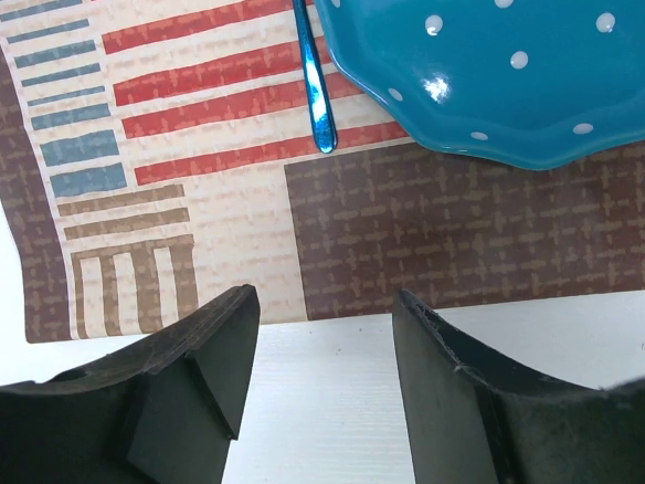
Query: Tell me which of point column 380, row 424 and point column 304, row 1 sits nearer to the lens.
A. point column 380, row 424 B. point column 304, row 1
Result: B
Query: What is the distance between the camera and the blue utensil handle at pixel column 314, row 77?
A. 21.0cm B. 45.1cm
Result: A
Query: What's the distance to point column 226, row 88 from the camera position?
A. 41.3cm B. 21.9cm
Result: B
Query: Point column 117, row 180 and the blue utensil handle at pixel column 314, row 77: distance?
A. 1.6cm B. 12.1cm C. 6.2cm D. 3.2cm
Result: B
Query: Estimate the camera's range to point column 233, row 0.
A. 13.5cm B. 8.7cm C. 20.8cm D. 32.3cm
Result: C
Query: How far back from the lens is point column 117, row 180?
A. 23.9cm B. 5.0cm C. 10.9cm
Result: A
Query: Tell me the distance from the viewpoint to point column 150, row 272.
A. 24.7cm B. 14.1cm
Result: A
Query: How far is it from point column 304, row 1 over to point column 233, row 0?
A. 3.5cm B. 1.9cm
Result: A
